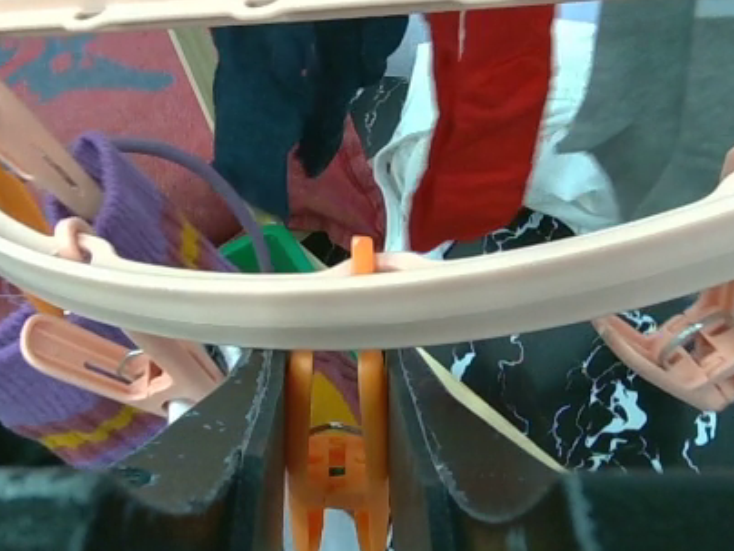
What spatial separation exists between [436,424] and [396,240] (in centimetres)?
52.3

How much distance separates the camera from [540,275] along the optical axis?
11.0 centimetres

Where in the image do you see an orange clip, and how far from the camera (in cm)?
(335, 479), 12.8 cm

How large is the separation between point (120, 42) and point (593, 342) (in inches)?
18.61

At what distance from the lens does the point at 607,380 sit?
0.54m

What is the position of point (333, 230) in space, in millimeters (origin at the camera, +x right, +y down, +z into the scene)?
(-30, -41, 636)

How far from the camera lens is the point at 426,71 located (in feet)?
2.36

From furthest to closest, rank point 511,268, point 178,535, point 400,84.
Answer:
point 400,84 > point 511,268 > point 178,535

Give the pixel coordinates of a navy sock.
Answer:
(289, 70)

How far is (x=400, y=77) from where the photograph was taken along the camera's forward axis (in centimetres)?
78.7

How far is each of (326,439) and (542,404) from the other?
17.09 inches

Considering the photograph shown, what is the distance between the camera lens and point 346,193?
61.6 cm

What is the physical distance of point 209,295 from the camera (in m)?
0.12

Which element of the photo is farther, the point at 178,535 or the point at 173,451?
the point at 173,451

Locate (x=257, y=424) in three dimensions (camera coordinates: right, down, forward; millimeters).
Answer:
(-15, 20, 97)

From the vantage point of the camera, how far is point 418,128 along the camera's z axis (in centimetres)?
66.6

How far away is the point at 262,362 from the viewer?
124 millimetres

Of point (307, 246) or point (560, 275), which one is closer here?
point (560, 275)

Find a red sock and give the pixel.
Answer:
(489, 88)

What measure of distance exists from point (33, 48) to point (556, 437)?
1.820 feet

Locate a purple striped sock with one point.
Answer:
(6,380)
